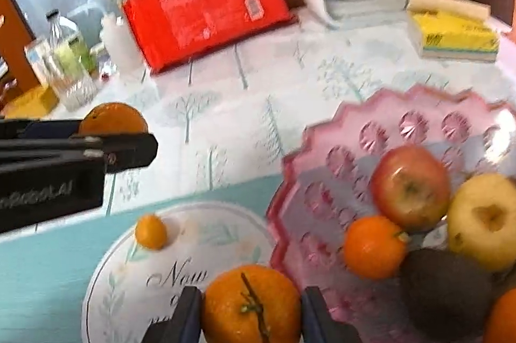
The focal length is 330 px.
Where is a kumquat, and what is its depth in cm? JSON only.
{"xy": [151, 232], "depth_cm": 29.3}
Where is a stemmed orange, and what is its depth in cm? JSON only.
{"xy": [250, 313], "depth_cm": 10.6}
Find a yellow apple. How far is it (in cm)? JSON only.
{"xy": [489, 221], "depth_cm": 18.2}
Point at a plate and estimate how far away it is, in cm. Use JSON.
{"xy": [357, 119], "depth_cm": 26.5}
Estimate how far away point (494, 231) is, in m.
0.17
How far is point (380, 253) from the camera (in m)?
0.20
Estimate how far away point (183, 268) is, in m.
0.29
